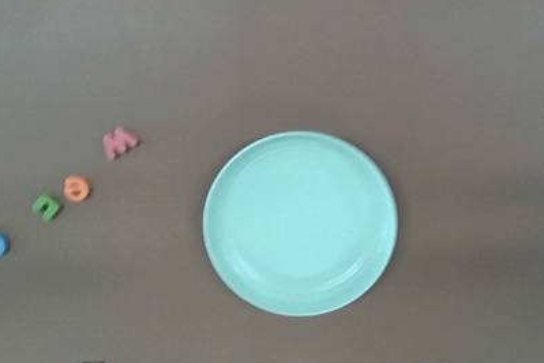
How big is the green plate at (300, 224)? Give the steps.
True span ≈ 20.1 cm
Opposite edges: (202, 223), (398, 223)
Span in the image = 398 − 202 = 196 px
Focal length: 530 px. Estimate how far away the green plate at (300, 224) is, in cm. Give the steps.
Depth = focal length × true span ÷ span in the image = 530 × 20.1 ÷ 196 = 54.4 cm
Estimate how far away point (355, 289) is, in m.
0.559
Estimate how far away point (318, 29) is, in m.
0.520
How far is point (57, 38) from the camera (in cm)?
53.0
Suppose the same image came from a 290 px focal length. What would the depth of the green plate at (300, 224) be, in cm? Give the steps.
Depth = focal length × true span ÷ span in the image = 290 × 20.1 ÷ 196 = 29.7 cm
